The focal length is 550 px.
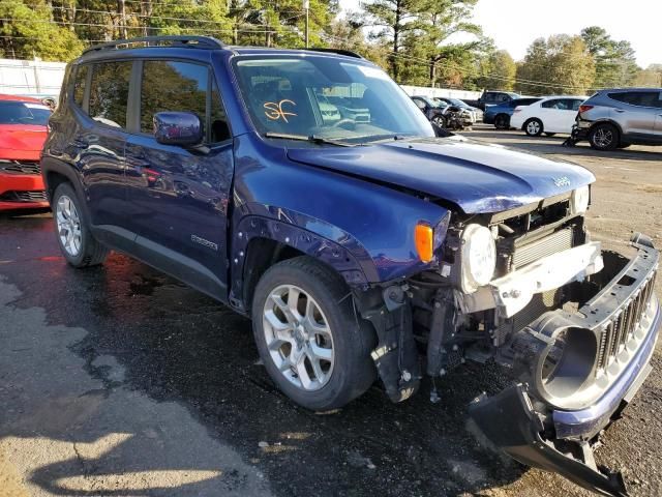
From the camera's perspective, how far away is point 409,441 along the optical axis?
2.83m

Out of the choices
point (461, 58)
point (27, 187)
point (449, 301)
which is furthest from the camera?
point (461, 58)

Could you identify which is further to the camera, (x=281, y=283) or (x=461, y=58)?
(x=461, y=58)

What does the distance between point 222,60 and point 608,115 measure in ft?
51.9

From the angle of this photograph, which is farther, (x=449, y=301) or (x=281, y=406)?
(x=281, y=406)

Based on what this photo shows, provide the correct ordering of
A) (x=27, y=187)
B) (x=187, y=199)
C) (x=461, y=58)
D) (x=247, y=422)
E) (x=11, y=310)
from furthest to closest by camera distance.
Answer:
(x=461, y=58)
(x=27, y=187)
(x=11, y=310)
(x=187, y=199)
(x=247, y=422)

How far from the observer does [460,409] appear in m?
3.14

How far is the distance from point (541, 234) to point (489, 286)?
29.7 inches

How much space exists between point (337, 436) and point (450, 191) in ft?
4.56

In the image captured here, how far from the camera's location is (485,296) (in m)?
2.42

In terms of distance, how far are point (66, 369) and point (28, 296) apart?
60.7 inches

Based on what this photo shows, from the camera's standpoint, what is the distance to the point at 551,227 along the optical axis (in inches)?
121

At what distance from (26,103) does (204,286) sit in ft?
22.4

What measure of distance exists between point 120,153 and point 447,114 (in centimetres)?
2233

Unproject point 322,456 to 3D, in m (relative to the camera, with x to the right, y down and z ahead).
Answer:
(-0.04, 1.02, 2.70)

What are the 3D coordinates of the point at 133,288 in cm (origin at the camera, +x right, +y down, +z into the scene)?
(-178, 36, 496)

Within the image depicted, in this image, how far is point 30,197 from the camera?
7.24 meters

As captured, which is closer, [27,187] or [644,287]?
[644,287]

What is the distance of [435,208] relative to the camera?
7.91 feet

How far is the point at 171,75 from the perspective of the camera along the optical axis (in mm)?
3844

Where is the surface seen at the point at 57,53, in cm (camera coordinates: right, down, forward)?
(-2264, -1613, 4553)

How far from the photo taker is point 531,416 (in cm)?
209

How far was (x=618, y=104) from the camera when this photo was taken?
16.0 m
